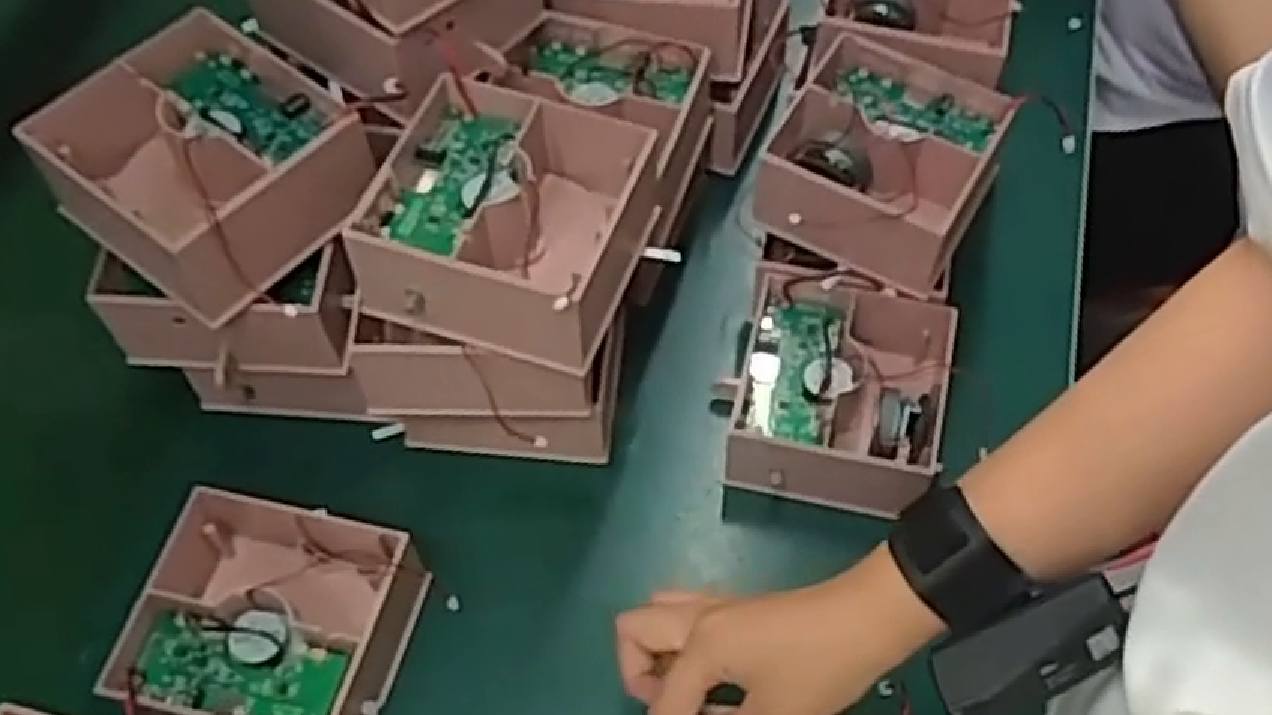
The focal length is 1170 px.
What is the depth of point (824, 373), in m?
0.57
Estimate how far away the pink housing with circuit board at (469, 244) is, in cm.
50.4
